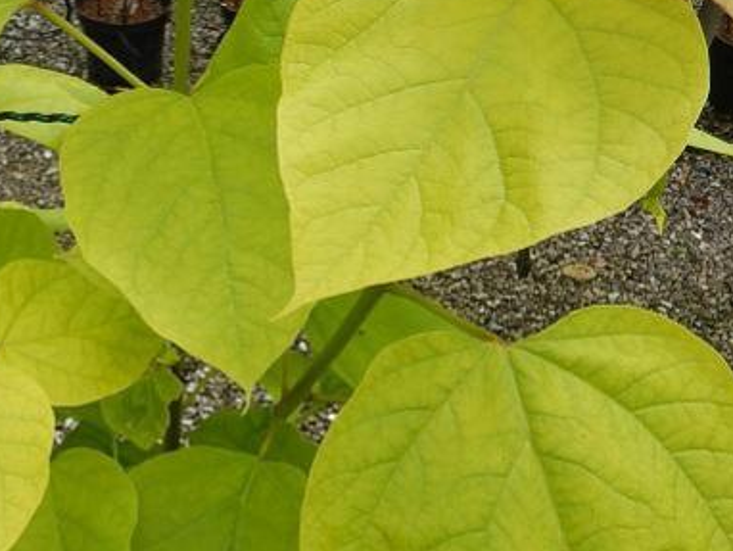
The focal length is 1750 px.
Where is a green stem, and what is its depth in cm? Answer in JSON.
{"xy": [329, 352], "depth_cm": 93.3}
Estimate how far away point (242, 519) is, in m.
0.959
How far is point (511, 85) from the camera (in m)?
0.725
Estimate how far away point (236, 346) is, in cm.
79.9
